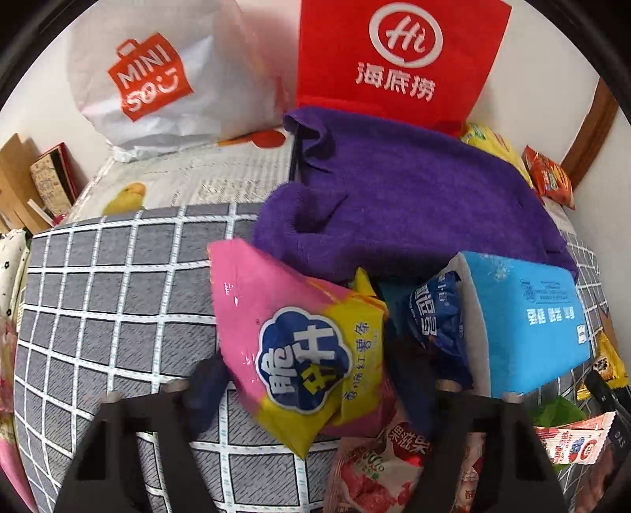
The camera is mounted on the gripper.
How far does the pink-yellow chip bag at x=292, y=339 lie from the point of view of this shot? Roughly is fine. Around 8 cm.
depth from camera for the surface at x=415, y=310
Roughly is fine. Around 13 cm.
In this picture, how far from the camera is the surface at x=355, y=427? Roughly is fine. Around 9 cm.
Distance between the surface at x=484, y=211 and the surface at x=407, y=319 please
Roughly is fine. Around 19 cm.
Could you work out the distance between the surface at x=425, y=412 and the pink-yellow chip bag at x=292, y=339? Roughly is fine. Around 5 cm.
